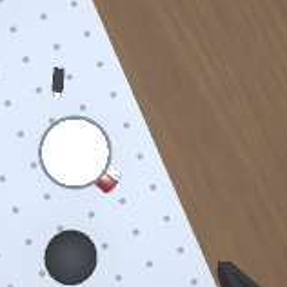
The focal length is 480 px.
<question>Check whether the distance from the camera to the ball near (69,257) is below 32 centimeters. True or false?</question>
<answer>false</answer>
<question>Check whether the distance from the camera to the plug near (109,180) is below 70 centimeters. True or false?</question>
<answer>true</answer>
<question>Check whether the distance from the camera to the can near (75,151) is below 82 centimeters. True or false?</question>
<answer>true</answer>
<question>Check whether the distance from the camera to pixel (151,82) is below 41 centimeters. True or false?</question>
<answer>false</answer>
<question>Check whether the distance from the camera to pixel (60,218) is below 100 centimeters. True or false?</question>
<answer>true</answer>
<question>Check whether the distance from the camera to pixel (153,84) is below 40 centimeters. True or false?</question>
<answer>false</answer>
